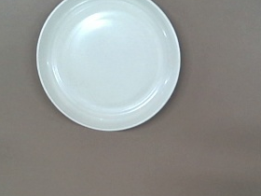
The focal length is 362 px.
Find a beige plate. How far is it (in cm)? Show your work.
Location: (108, 58)
Edge pixels: (56, 6), (159, 109)
Size in the image = sqrt((159 - 56)^2 + (109 - 6)^2) = 146 px
Real size: about 19.9 cm
Distance = focal length * real size / size in the image = 362 * 19.9 / 146 = 49.3 cm
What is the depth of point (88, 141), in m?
0.548
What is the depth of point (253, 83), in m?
0.526
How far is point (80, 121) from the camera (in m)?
0.521
